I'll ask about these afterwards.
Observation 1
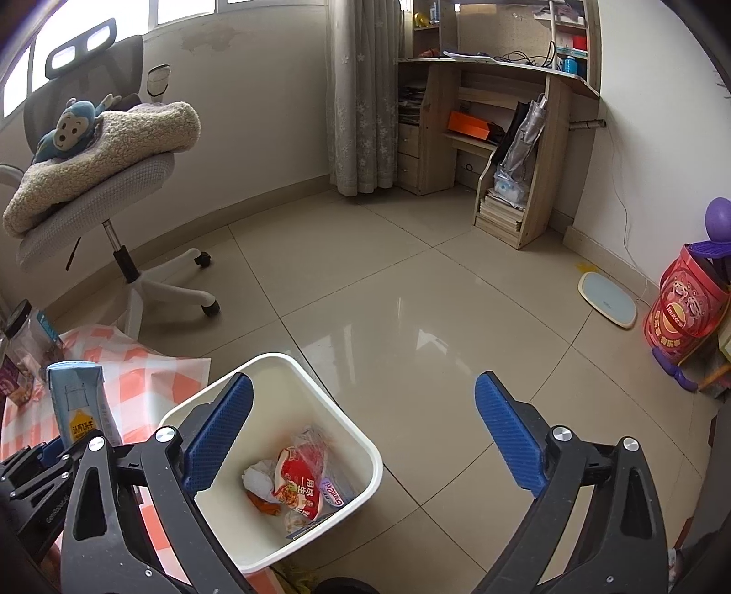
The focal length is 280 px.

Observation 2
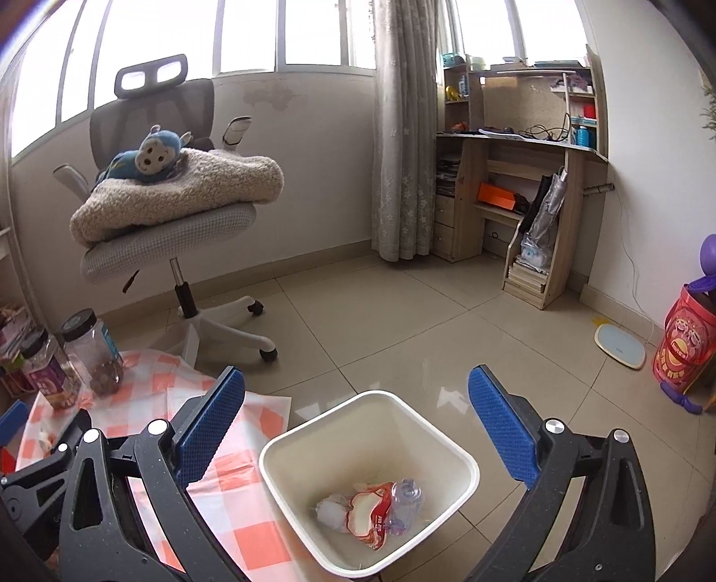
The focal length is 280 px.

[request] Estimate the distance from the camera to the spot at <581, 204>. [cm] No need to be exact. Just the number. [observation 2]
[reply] 92
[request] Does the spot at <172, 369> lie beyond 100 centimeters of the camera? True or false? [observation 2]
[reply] false
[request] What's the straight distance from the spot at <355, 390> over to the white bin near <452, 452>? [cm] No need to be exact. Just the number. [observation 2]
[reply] 47
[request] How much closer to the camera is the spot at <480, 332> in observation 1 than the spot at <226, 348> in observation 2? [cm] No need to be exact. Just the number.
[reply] 19
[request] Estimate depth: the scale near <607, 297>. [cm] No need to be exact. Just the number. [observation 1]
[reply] 75
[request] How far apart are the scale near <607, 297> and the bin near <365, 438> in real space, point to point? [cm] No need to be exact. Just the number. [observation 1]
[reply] 103
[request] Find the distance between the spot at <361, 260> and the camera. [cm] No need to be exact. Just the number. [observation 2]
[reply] 155
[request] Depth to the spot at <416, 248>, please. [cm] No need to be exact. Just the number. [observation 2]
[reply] 146
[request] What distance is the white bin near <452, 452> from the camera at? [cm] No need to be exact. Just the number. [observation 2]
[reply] 30
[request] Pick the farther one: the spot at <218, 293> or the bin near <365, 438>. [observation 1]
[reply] spot at <218, 293>
